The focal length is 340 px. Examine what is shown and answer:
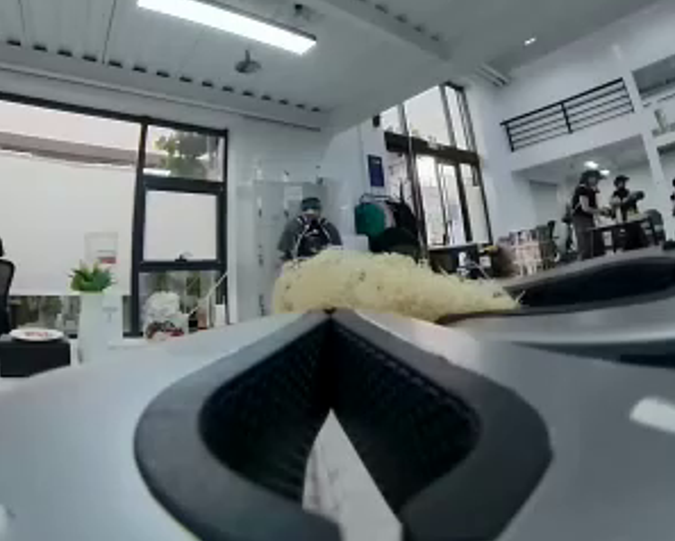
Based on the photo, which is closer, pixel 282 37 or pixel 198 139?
pixel 282 37

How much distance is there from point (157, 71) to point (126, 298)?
2322 millimetres

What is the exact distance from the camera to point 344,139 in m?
4.63

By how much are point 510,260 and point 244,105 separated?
19.293 ft

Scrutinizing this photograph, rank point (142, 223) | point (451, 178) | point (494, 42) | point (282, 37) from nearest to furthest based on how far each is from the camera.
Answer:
point (282, 37) < point (494, 42) < point (142, 223) < point (451, 178)

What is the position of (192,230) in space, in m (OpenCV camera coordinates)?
(-1.592, -0.371, 3.621)

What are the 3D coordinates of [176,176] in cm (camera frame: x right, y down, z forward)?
(-179.5, -95.2, 347.5)

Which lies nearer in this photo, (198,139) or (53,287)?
(53,287)

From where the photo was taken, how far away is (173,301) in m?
3.38

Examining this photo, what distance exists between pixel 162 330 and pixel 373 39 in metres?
3.44

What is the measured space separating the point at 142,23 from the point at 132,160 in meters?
1.51

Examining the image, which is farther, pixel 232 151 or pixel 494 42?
pixel 232 151

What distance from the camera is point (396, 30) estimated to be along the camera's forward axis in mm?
2243

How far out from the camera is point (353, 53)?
281.2 cm

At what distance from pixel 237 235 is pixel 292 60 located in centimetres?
191.0

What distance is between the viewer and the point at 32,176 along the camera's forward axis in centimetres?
254.3

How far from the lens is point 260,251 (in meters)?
3.31

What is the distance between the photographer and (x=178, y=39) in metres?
2.30

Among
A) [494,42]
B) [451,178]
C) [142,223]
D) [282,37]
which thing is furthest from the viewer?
[451,178]

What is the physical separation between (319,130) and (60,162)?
10.286 ft

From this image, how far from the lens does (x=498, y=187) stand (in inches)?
275.98

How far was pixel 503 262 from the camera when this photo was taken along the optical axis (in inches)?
272.77

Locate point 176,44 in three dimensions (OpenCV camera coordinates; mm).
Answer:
(-1463, -1889, 2359)
